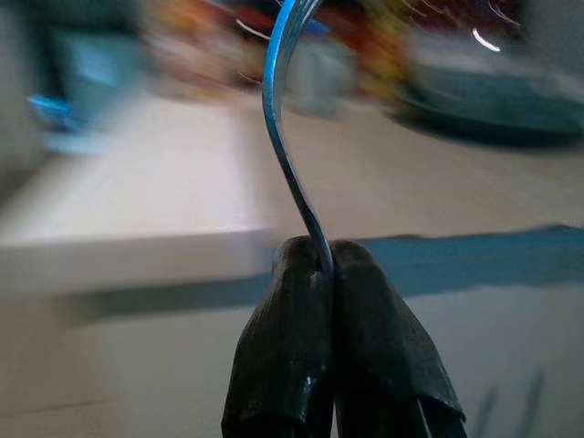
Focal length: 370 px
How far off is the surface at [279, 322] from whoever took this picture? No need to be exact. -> about 6 cm
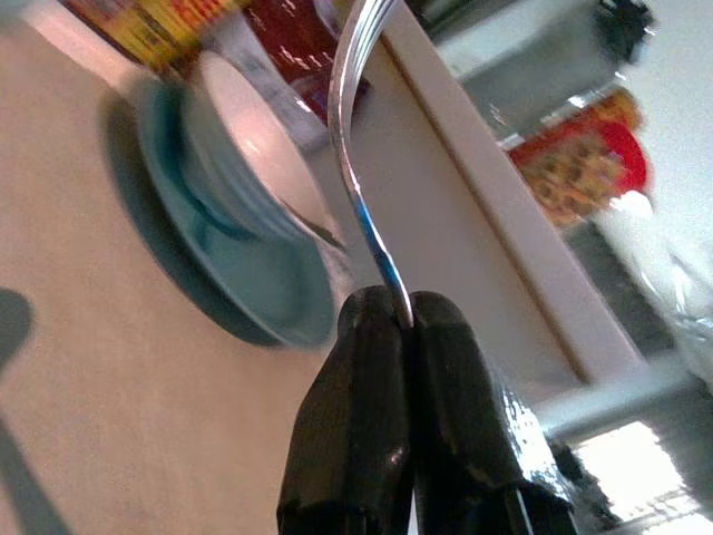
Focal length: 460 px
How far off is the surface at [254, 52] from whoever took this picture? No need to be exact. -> about 38 cm
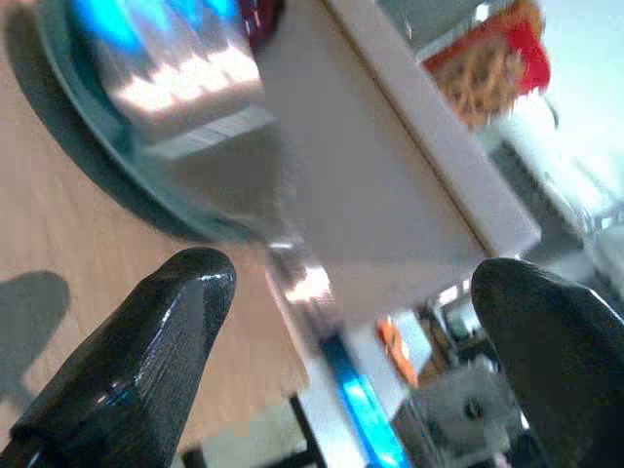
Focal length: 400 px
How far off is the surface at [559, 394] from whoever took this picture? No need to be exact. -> about 7 cm
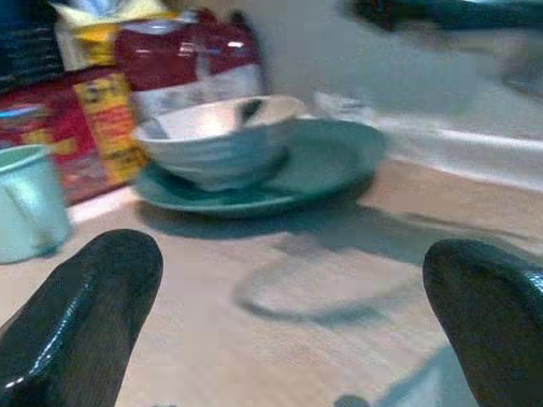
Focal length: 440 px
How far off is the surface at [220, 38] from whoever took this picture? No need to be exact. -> about 51 cm
